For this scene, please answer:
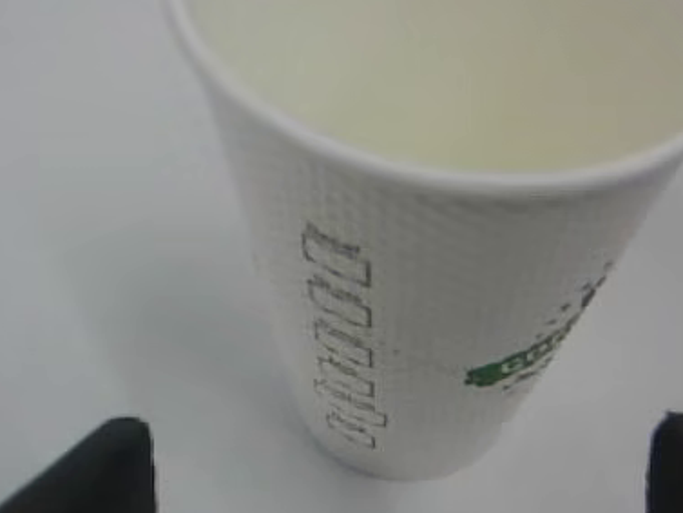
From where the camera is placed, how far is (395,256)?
0.423ft

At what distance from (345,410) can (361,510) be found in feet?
0.11

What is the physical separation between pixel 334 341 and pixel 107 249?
0.12 meters

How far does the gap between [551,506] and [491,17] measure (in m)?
0.11

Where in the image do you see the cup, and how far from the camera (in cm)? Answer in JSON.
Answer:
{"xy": [459, 151], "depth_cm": 20.5}

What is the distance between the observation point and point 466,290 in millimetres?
134

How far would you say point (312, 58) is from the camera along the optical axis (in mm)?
178

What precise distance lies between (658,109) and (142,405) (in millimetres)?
142

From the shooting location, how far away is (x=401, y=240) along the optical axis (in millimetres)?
125

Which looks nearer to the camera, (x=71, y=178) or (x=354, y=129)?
(x=354, y=129)

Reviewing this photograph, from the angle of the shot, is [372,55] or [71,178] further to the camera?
[71,178]

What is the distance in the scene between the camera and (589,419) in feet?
0.73

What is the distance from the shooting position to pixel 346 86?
18.8 centimetres

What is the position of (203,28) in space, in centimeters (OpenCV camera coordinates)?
(-2.1, -3.5, 13.7)

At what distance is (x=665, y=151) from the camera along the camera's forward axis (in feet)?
0.38

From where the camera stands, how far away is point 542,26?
0.17 meters

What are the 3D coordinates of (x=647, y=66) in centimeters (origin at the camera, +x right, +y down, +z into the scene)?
(5.3, -3.3, 15.1)

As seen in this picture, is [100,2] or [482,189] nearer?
[482,189]
